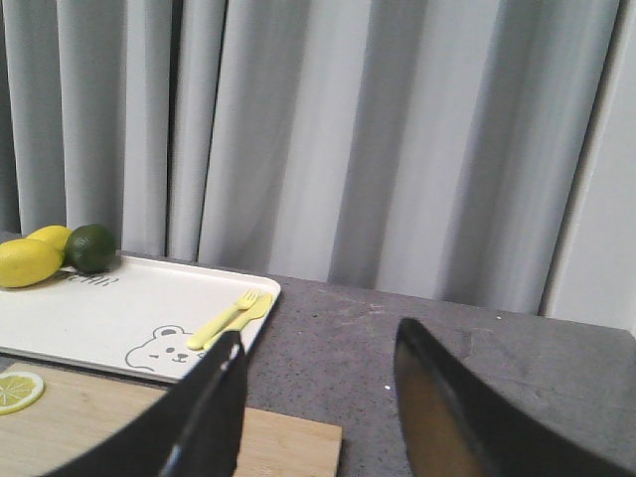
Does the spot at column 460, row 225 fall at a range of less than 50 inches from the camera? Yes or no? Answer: yes
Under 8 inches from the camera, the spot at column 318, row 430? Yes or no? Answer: no
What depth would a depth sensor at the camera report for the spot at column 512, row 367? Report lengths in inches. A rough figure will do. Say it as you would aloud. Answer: twenty-four inches
